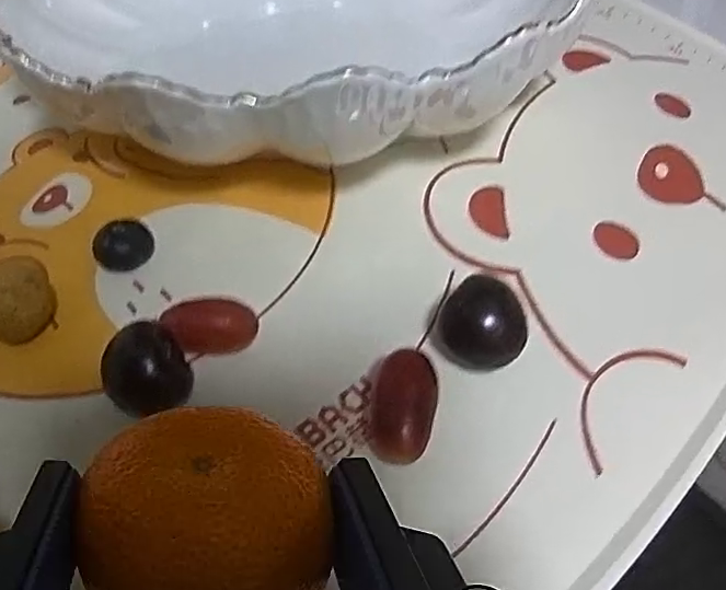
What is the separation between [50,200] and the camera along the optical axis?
9.99 inches

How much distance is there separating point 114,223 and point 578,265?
168 millimetres

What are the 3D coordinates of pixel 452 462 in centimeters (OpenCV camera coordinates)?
(2.7, 4.7, 18.8)

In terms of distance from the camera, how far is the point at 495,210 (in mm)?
254

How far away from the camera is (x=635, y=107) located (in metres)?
0.303

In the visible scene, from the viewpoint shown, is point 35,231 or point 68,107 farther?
point 35,231

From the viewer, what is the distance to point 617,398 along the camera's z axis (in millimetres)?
202

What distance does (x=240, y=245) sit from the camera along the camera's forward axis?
0.239 m

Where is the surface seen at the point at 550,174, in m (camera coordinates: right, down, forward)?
(0.079, -0.048, 0.269)

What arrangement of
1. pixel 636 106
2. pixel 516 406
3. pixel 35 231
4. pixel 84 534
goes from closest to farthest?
1. pixel 84 534
2. pixel 516 406
3. pixel 35 231
4. pixel 636 106

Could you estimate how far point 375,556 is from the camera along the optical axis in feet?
0.299

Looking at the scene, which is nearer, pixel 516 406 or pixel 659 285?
pixel 516 406

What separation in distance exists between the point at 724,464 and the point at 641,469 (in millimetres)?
46

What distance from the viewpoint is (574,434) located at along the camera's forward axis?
19.5 cm

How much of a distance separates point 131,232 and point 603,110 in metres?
0.221

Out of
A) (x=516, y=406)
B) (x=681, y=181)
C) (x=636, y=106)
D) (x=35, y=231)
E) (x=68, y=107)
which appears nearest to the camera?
(x=516, y=406)

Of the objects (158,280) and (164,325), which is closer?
(164,325)

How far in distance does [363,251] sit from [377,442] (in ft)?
0.256

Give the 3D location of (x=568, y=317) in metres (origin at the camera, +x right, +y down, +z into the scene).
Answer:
(0.070, 0.008, 0.222)

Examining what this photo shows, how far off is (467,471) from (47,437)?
0.413 ft

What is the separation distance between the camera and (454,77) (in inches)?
8.05

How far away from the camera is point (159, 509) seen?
97mm

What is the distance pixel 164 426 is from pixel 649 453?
0.149 metres
